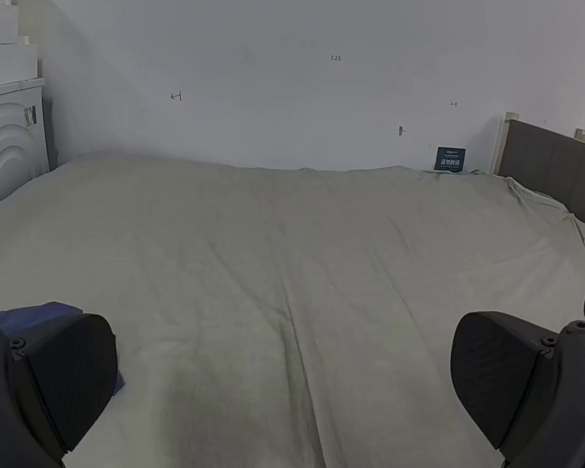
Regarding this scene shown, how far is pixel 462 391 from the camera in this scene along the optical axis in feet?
0.27

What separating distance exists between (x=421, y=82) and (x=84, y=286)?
1.40 m

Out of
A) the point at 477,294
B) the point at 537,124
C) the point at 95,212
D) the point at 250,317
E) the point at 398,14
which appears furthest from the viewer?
the point at 537,124

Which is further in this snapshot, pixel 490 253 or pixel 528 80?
pixel 528 80

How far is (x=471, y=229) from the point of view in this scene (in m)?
0.82

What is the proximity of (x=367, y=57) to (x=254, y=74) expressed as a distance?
0.48m

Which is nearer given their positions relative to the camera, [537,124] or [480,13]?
[480,13]

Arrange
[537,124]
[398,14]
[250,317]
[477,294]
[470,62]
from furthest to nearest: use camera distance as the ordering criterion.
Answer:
[537,124] > [470,62] > [398,14] > [477,294] > [250,317]

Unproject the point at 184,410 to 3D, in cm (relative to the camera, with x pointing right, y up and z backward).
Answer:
(-13.3, -23.5, -34.6)

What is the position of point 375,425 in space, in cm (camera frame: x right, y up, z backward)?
(10.8, -25.9, -35.4)

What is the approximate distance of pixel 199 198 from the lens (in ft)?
2.84

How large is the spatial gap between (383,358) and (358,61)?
1107mm

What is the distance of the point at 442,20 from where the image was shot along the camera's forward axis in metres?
1.02

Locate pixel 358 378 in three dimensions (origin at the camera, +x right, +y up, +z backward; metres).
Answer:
(0.095, -0.215, -0.419)

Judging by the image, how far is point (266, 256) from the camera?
2.156 feet

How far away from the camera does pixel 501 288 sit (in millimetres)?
594

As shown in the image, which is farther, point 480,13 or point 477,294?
point 480,13

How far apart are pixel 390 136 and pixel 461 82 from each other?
1.486 ft

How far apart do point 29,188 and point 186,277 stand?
68.9cm

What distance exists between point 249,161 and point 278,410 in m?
1.05

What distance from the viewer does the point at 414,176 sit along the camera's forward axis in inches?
48.22

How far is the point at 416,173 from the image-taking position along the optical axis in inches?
49.45

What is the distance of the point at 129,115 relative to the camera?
1098mm
